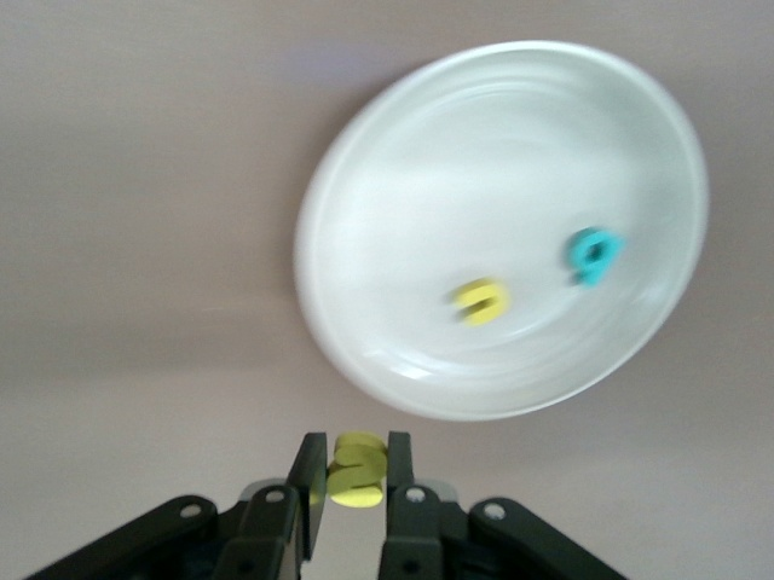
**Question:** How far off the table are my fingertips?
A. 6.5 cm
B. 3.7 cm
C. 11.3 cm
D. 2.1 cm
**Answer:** C. 11.3 cm

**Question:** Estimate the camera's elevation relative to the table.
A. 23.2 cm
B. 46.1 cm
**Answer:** A. 23.2 cm

